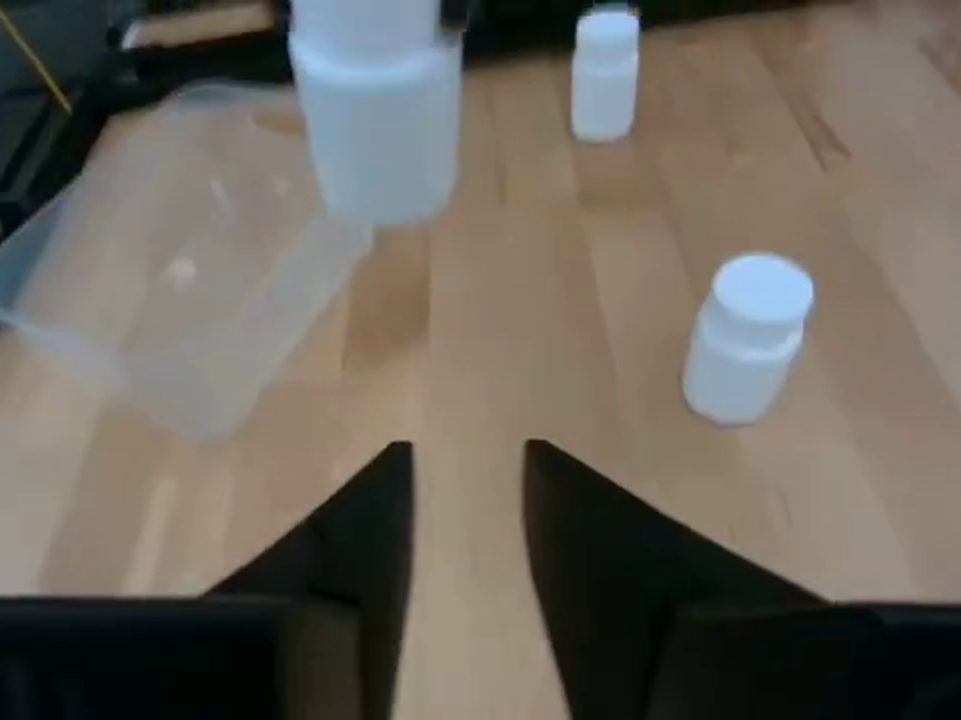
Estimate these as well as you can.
Depth comparison of the bottle at (747,337) and the white cap at (613,47): the farther is the white cap.
Lengthwise, the bottle at (747,337) comes in at around 3 in.
A straight line from the white cap at (613,47) to the bottle at (747,337) would be 8 in long.
